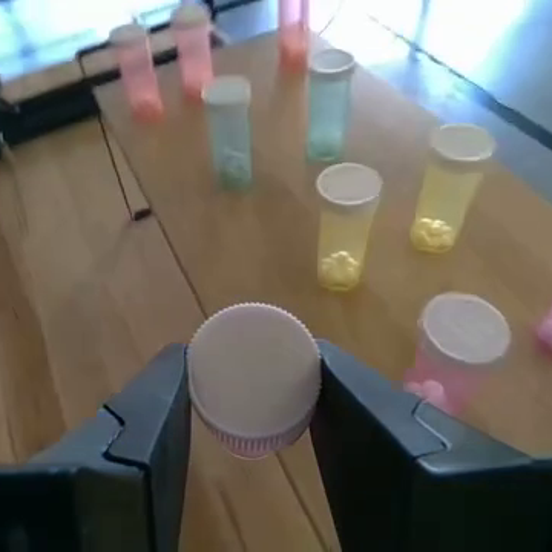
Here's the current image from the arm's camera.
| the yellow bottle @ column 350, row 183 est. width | 2.2 centimeters |
